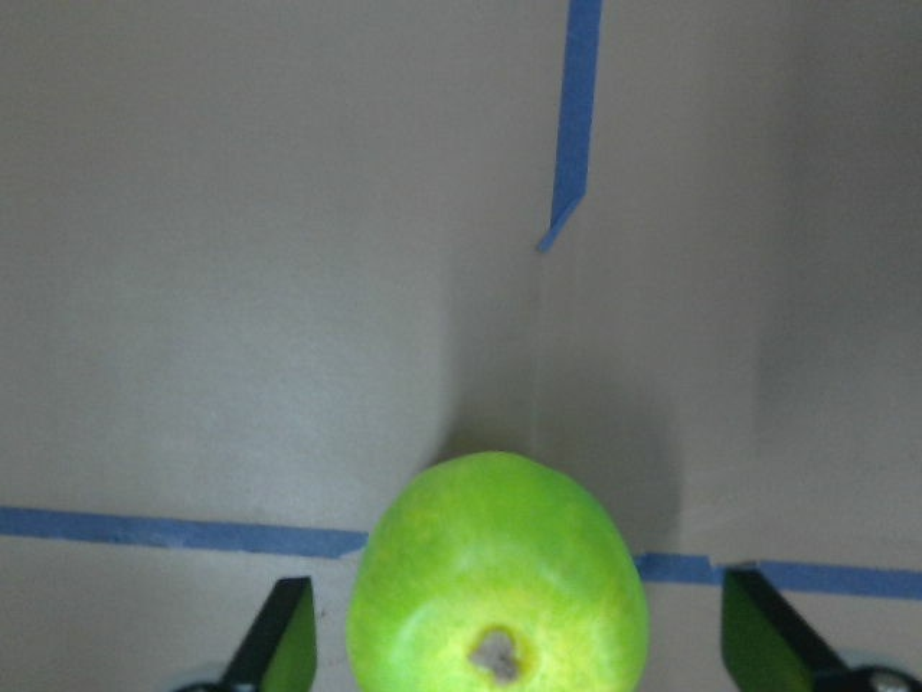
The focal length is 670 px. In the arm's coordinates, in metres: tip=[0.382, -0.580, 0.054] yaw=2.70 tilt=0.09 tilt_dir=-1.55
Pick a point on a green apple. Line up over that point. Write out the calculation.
Green apple: at (499, 575)
Going straight down, the gripper lands at: (513, 587)
Gap right in the image: about -0.004 m
Gap up in the image: about 0.006 m
Image right, in the arm's axes = (cos(yaw), sin(yaw)) = (cos(2.70), sin(2.70)) = (-0.904, 0.427)
Image up, in the arm's axes = (-sin(yaw), cos(yaw)) = (-0.427, -0.904)
Move = gap right * image right + gap up * image up = -0.004 * (-0.904, 0.427) + 0.006 * (-0.427, -0.904) = (0.001, -0.007) m
Goal = tip + move = (0.382, -0.580) + (0.001, -0.007) = (0.383, -0.587) m
Length of the move = sqrt(0.001^2 + (-0.007)^2) = 0.007 m
Lined up before moving (within 0.02 m)? 0.007 < 0.02, so yes
